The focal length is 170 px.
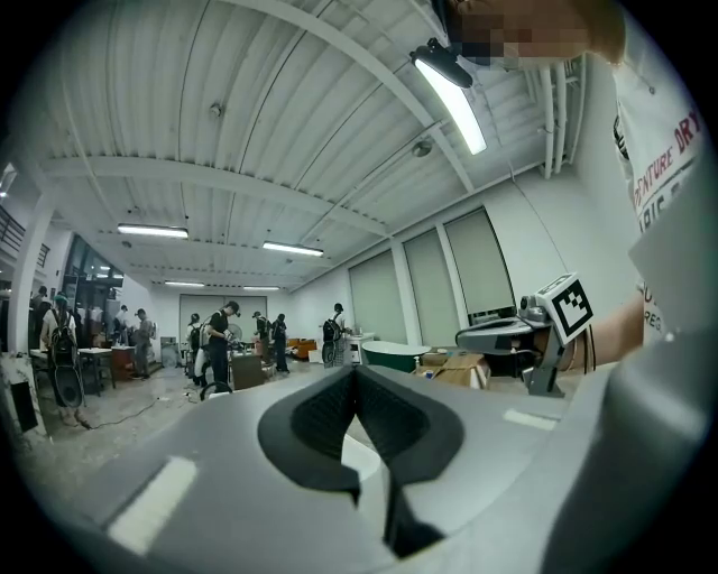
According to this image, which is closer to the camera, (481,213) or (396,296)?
(481,213)

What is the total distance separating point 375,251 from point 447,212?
5.926 ft

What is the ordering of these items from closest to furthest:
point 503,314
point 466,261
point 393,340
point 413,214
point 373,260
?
point 503,314
point 466,261
point 413,214
point 393,340
point 373,260

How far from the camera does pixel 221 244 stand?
2903 millimetres

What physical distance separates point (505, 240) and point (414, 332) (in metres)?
2.203

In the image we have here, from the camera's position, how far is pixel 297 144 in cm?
141.1

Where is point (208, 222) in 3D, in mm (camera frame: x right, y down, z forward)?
(-2422, -1001, 2205)

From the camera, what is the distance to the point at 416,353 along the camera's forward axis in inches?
95.05

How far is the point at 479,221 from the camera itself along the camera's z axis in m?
2.387

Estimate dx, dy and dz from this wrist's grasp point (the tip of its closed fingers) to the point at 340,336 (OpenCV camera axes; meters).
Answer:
(-0.275, 1.037, 3.166)

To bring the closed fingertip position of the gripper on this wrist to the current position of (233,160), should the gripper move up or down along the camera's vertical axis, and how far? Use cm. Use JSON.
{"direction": "up", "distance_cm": 139.6}

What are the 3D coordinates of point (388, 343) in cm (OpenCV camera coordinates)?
(69.6, 122.2, 321.6)

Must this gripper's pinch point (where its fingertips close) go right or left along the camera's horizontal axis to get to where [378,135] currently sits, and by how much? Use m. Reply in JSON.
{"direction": "right", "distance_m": 0.252}

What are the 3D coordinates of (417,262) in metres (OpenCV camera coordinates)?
(1.283, -0.395, 3.245)

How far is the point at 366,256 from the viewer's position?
13.698 ft

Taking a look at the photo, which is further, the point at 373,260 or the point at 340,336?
the point at 373,260

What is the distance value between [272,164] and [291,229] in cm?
146.3

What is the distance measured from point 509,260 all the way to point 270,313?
5985mm

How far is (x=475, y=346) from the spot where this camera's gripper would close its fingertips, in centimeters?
17.7

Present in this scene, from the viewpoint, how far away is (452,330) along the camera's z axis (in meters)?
2.655

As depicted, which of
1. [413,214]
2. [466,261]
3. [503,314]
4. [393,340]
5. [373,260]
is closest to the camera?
[503,314]

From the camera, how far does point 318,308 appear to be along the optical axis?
5.380 metres

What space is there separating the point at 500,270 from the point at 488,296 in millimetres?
454

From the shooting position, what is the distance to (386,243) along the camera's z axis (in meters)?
3.708

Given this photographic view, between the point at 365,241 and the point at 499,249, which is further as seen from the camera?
the point at 365,241

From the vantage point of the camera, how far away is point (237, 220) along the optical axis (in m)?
2.384

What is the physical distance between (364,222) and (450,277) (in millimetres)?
1806
